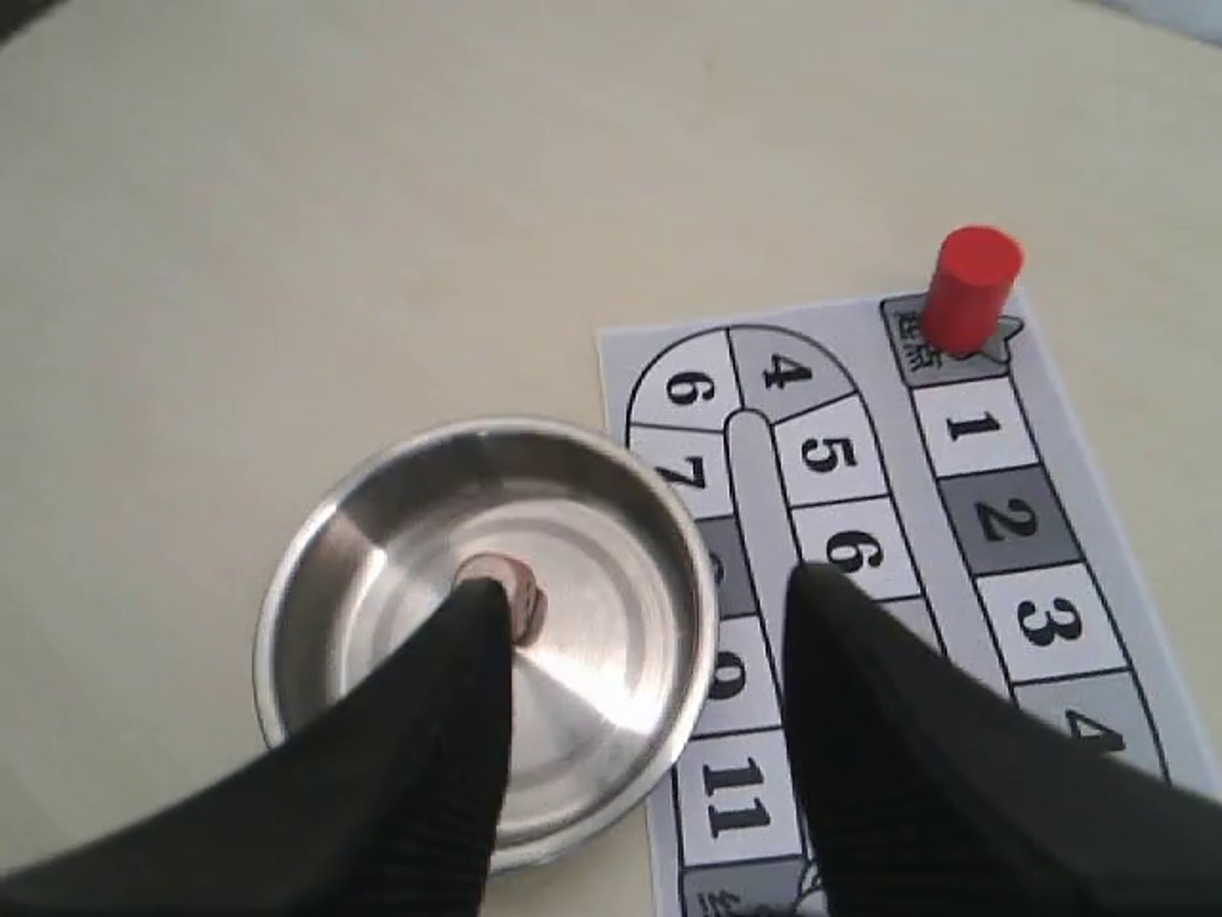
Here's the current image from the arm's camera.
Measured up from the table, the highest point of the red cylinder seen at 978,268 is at 0.055 m.
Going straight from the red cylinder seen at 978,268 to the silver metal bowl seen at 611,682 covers 0.235 m.
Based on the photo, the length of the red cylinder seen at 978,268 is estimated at 0.059 m.
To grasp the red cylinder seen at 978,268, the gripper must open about 0.033 m.
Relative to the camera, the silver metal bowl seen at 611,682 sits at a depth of 0.390 m.
